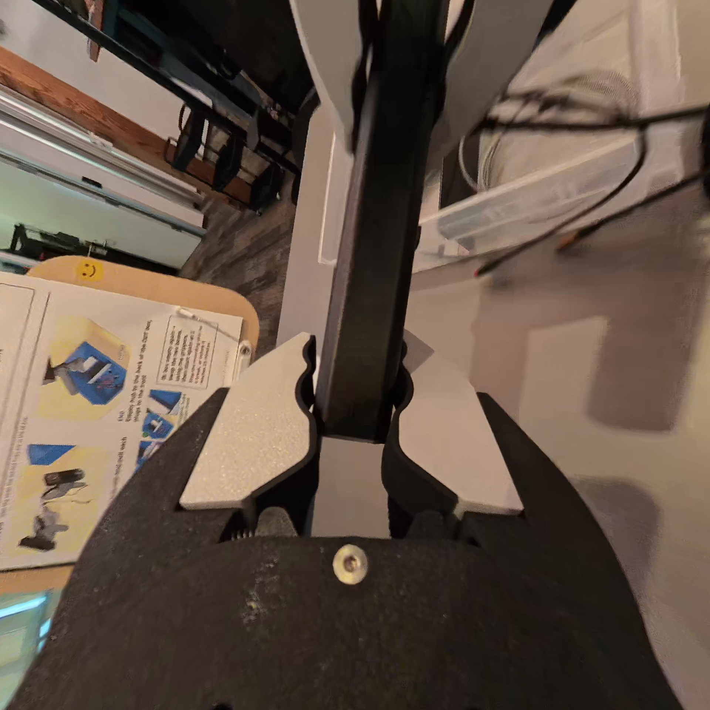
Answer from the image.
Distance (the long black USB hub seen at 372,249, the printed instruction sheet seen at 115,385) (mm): 361
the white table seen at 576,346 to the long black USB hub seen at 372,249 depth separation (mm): 153
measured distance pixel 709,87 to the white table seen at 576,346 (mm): 203
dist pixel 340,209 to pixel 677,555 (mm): 424
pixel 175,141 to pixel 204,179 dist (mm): 384
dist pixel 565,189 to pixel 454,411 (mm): 214
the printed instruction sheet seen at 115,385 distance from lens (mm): 325
